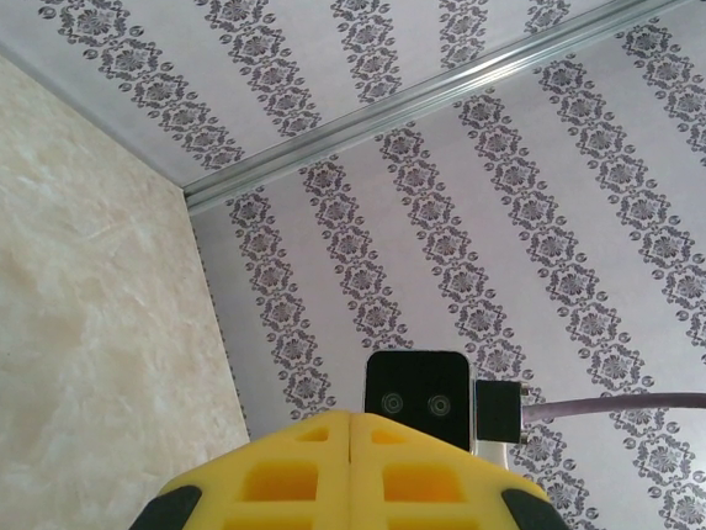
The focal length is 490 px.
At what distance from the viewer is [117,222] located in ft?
1.69

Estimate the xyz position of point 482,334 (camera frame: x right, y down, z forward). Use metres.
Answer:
(0.181, 0.097, 0.681)

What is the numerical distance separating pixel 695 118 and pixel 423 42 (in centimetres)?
40.6

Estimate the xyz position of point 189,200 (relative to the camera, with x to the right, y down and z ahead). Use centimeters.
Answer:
(-27.2, -10.8, 80.0)

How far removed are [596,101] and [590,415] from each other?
45.8 cm

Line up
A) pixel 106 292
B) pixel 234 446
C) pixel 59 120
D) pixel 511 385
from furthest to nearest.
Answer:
pixel 234 446 → pixel 59 120 → pixel 106 292 → pixel 511 385

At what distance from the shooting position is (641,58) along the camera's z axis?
0.73 meters

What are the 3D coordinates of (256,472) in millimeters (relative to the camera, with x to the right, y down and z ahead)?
(-14, 30, 71)

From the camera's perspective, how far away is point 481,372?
66.8cm

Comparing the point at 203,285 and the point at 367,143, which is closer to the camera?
the point at 203,285

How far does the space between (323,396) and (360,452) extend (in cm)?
64.8

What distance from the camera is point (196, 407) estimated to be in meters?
0.53

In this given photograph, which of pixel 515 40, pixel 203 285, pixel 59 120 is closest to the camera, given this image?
pixel 59 120

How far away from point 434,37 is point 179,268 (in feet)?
1.56

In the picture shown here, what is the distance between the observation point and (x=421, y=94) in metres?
0.77

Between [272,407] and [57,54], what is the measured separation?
515 mm

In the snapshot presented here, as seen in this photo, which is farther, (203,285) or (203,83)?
(203,285)

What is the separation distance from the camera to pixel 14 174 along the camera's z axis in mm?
385

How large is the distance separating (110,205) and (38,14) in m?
0.19

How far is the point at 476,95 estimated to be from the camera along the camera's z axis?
0.77 m

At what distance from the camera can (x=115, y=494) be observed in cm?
35.7

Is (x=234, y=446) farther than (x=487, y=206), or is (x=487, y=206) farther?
(x=487, y=206)

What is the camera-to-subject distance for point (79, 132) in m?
0.51
